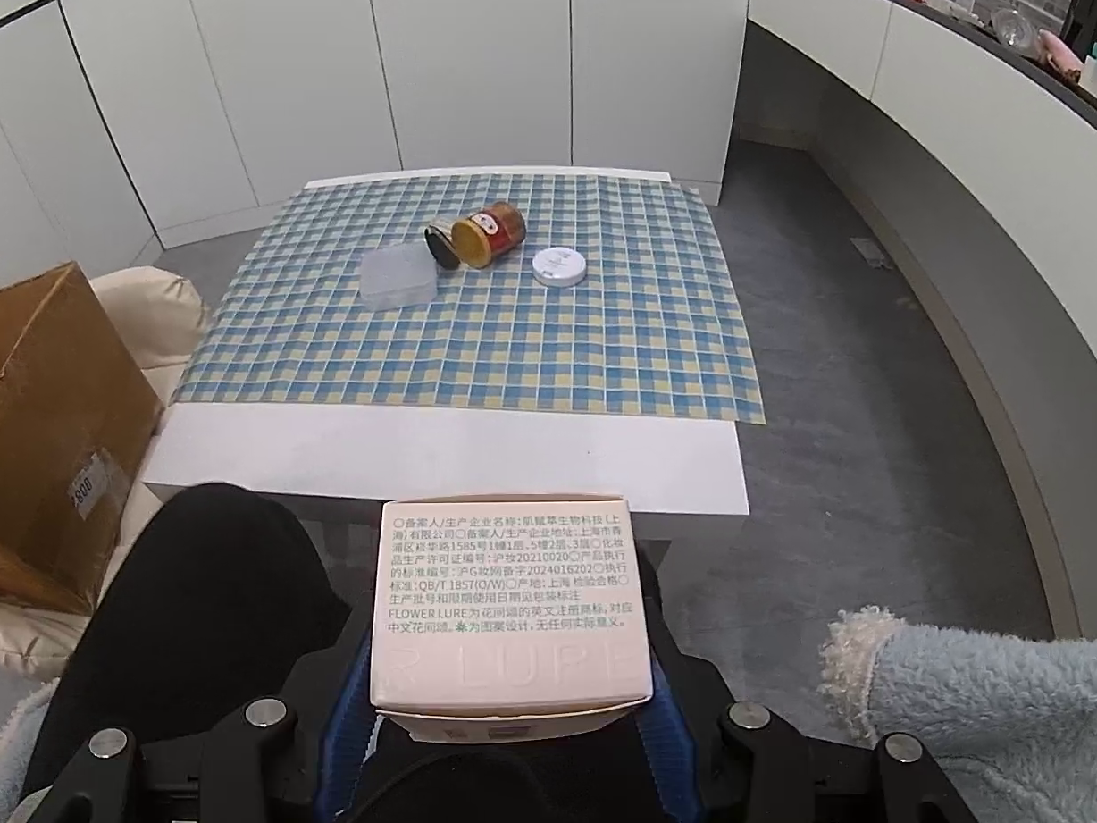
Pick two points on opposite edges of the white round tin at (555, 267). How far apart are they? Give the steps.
Real size ≈ 5.9 cm
Opposite edges: (531, 267), (586, 267)
Apparent size = 586 - 531 = 55 px
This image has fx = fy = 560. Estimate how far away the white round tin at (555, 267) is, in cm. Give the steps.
Distance = focal length × real size / apparent size = 560 × 5.9 / 55 = 60.1 cm
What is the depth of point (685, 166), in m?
1.329
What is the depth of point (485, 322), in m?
0.542
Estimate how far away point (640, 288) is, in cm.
56.1
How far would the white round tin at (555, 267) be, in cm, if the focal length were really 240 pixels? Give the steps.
Distance = focal length × real size / apparent size = 240 × 5.9 / 55 = 25.7 cm
